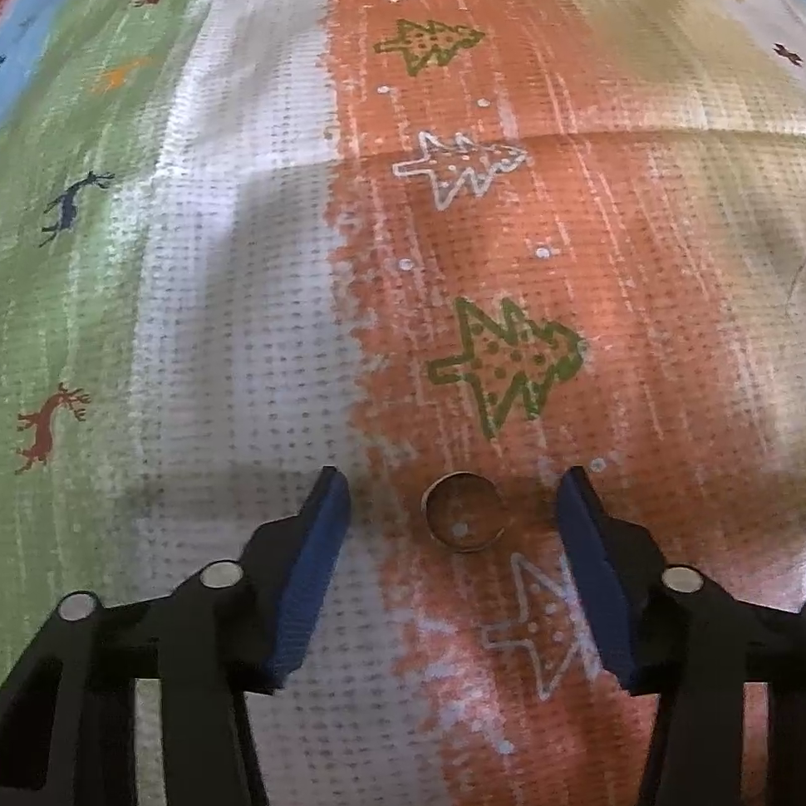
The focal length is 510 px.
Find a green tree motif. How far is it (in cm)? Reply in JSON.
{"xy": [509, 361], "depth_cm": 13.4}
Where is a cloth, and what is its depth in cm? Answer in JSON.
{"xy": [403, 147], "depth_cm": 15.7}
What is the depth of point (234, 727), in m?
0.046
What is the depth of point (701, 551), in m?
0.117
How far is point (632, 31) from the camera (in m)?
0.186
